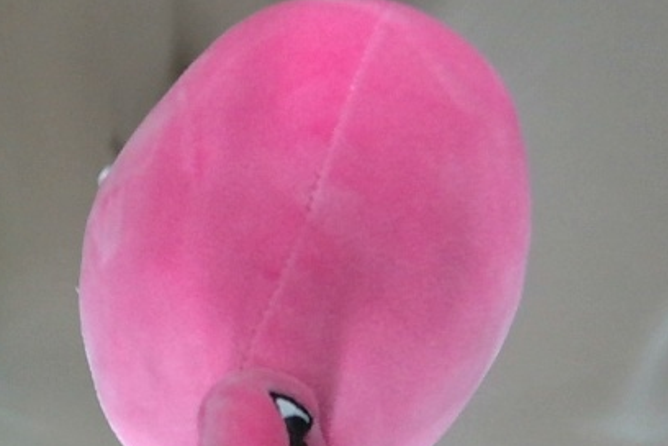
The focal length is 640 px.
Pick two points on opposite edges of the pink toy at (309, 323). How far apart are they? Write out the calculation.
True size ≈ 12.8 cm
Opposite edges: (115, 163), (440, 432)
Size in the image = √((440 - 115)² + (432 - 163)²) = 422 px
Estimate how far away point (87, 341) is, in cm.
18.5
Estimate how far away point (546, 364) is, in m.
0.58
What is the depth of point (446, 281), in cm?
17.4
